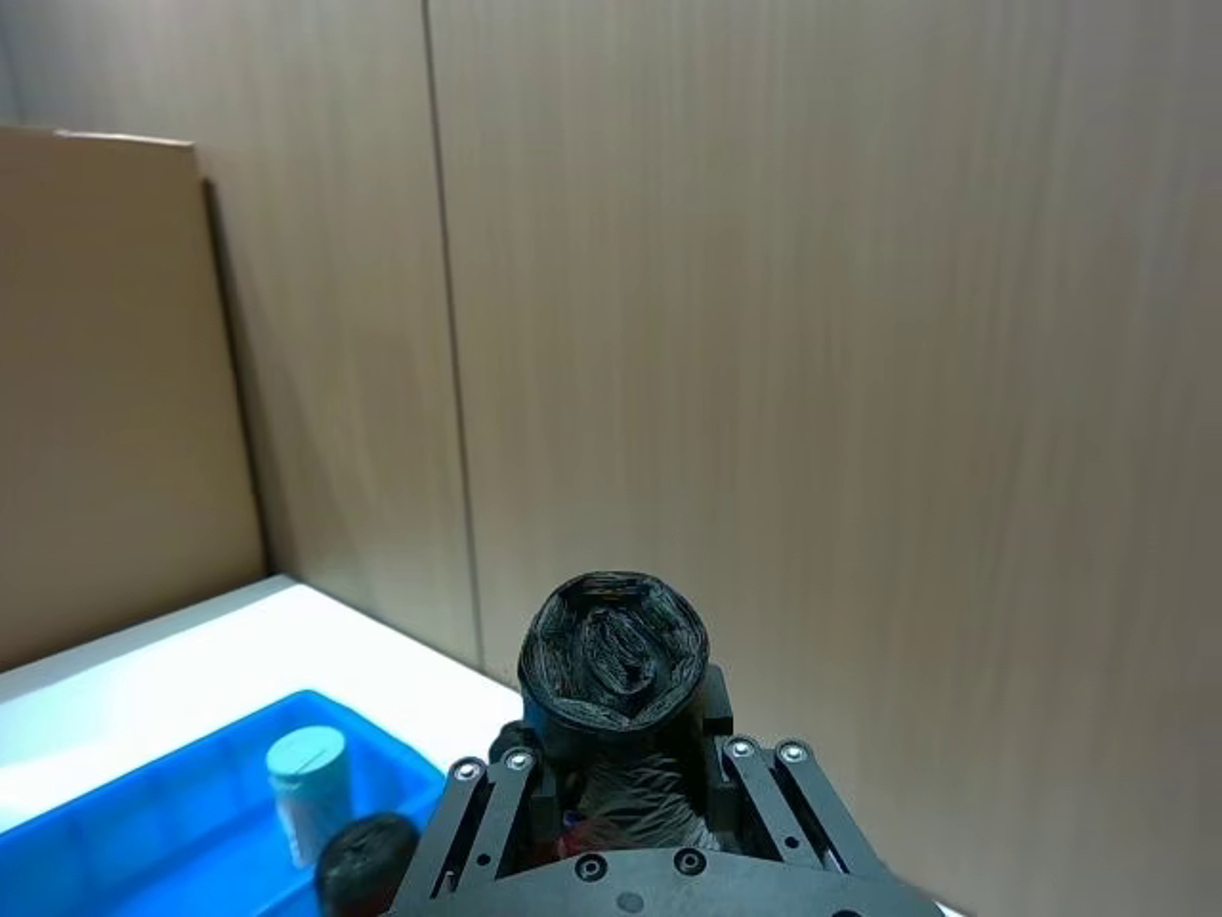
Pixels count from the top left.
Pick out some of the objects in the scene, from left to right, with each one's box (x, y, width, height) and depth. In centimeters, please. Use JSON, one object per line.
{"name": "blue plastic tray", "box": [0, 692, 445, 225], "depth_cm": 51.7}
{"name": "cardboard box", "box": [0, 128, 263, 543], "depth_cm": 82.4}

